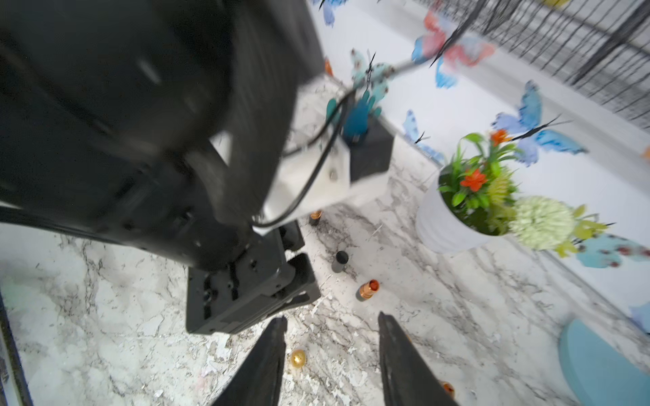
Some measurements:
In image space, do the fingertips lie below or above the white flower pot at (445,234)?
below
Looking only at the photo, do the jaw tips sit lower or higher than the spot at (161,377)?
higher
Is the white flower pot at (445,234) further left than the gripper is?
no
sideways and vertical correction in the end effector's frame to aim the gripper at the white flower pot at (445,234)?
right by 182 mm, then down by 112 mm
